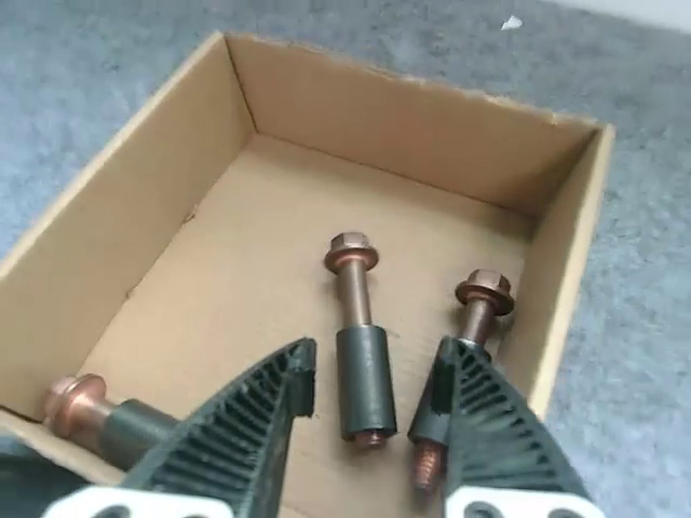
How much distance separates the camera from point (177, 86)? 180 millimetres.
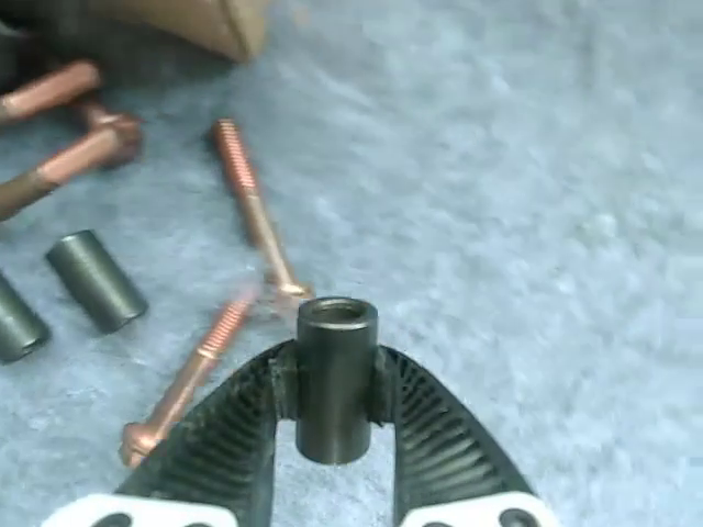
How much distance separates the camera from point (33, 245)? 178 millimetres.
